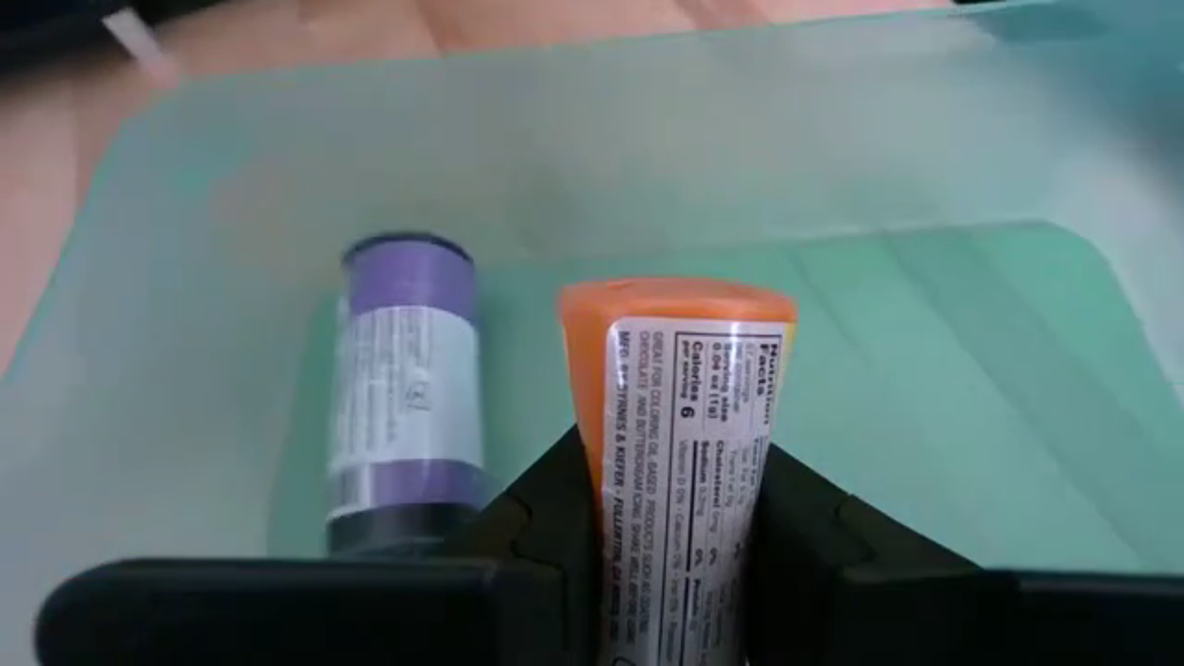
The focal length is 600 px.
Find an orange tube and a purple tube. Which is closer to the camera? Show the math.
Orange tube: at (676, 461), depth ≈ 7.1 cm
Purple tube: at (406, 400), depth ≈ 12.7 cm
Comparison: 7.1 < 12.7
Closer to the camera: orange tube
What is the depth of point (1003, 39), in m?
0.214
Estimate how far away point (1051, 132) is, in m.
0.193
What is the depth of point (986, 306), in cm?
16.6
